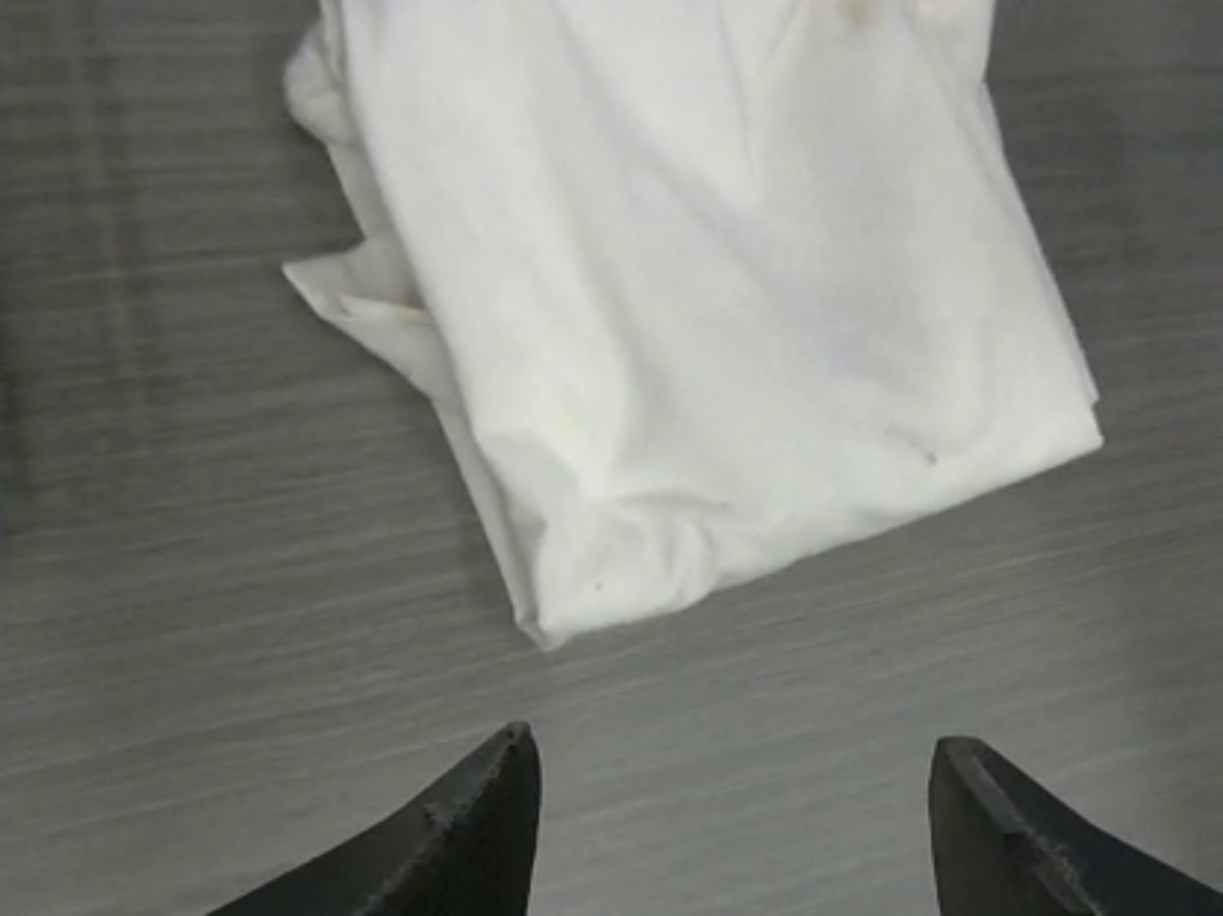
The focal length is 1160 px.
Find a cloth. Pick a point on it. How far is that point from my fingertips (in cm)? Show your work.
Where the fingertips would meet: pixel (742, 749), depth ~ 14.9 cm
Cloth: pixel (696, 263), depth ~ 36.0 cm
Ahead = object depth - fingertip depth = 36.0 - 14.9 = 21.1 cm
Right of the fingertips ~ -1.9 cm
Down from the fingertips ~ -12.5 cm
Straight-line distance = sqrt(ahead**2 + right**2 + down**2) = sqrt(21.1**2 + (-1.9)**2 + (-12.5)**2) = 24.6 cm
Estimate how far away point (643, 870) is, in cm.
38.9
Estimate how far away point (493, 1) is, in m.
0.33
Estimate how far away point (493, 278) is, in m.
0.34
